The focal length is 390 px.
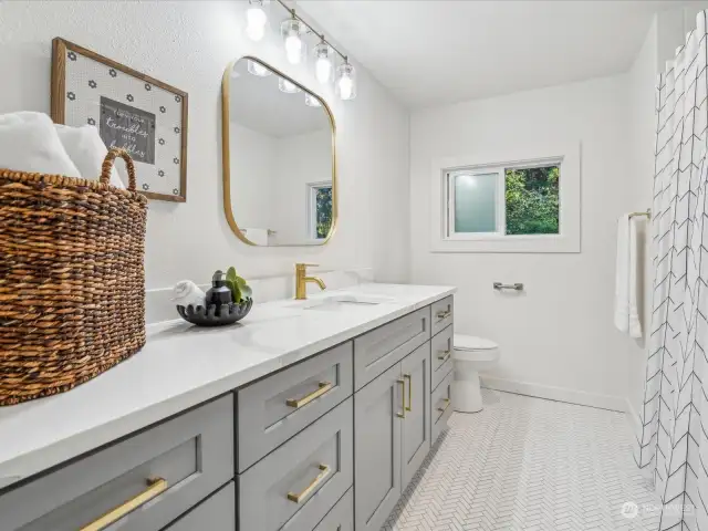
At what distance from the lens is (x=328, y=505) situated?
1035 mm

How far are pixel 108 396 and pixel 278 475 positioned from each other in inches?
16.1

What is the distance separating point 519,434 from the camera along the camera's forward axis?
2326 millimetres

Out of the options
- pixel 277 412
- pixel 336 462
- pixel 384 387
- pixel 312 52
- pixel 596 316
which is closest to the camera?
pixel 277 412

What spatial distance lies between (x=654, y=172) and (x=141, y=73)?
7.44 feet

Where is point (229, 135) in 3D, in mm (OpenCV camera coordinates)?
(-490, -512, 1541)

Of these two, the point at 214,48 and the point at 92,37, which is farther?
the point at 214,48

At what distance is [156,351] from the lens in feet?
2.86

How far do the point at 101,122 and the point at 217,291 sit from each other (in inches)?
22.9

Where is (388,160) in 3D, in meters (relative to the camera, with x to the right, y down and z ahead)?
(0.26, -0.78, 2.93)

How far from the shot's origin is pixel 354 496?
1.18 m

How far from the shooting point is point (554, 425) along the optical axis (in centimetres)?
246

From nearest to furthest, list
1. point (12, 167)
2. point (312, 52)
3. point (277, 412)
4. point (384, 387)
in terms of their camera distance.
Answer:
point (12, 167), point (277, 412), point (384, 387), point (312, 52)

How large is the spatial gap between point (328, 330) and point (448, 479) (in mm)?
1270

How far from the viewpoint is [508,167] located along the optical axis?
305cm

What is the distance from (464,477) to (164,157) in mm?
1897

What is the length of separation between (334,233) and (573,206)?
5.79 ft

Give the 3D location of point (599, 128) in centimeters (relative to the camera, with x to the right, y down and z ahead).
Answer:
(168, -93, 268)

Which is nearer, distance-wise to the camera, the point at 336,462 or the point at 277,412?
the point at 277,412

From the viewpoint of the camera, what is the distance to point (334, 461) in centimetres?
108

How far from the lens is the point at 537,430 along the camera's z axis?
7.77 ft

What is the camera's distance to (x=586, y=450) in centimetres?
213
